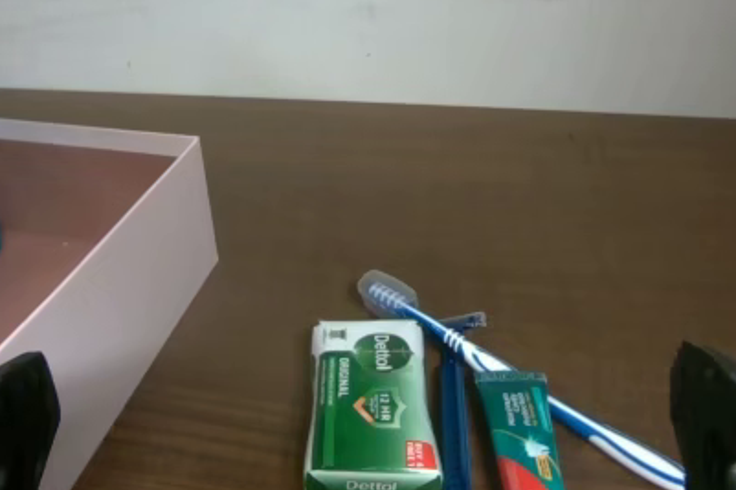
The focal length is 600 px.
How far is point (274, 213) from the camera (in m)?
0.450
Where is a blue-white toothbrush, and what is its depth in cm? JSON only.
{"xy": [390, 298], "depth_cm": 33.1}
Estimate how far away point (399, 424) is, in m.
0.249
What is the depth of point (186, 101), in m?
0.644
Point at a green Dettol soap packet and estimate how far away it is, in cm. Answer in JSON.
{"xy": [373, 459], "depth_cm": 23.7}
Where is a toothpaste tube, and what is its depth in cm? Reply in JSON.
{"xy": [512, 389], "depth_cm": 28.0}
